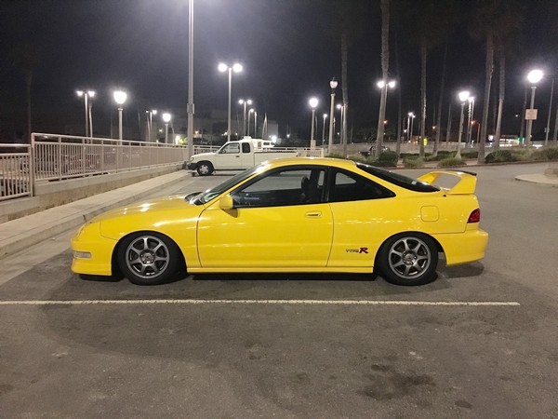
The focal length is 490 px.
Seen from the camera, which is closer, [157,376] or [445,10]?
[157,376]

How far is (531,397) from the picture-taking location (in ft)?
10.8

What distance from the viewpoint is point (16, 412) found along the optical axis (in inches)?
120

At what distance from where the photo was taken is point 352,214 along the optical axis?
5.55 meters

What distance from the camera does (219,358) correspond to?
385cm

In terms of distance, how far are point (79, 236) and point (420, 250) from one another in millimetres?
3940

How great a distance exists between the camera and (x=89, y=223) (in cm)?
576

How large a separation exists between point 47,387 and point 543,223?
9.75 meters

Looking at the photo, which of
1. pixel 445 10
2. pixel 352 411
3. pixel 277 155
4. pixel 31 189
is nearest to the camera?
pixel 352 411

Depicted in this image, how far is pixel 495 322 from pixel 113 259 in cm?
411

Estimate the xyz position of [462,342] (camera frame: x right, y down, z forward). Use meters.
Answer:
(1.57, 1.14, 4.21)

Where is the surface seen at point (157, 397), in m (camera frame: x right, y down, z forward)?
(-0.80, 1.24, 3.25)

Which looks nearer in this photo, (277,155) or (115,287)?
(115,287)

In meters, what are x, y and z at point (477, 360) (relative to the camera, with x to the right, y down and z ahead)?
(1.56, 1.18, 3.85)

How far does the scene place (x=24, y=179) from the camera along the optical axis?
33.3 feet

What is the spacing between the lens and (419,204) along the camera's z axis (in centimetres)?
566

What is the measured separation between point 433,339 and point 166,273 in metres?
2.97

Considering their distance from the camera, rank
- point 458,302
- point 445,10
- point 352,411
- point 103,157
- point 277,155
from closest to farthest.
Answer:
point 352,411
point 458,302
point 103,157
point 277,155
point 445,10

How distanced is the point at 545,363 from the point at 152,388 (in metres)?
2.96

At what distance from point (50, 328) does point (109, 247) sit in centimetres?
129

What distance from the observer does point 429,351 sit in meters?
4.02

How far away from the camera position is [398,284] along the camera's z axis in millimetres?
5762

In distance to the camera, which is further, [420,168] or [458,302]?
[420,168]
